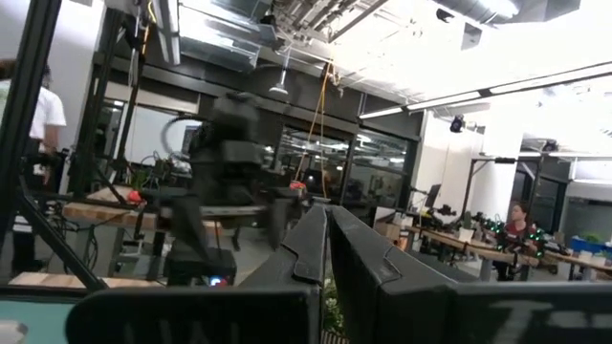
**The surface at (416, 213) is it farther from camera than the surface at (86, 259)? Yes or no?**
Yes

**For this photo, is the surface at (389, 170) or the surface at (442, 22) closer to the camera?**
The surface at (442, 22)

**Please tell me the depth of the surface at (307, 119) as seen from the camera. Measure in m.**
5.04 m

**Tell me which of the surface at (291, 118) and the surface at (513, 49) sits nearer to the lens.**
The surface at (513, 49)

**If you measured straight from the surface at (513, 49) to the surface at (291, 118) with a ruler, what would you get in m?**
3.01 m

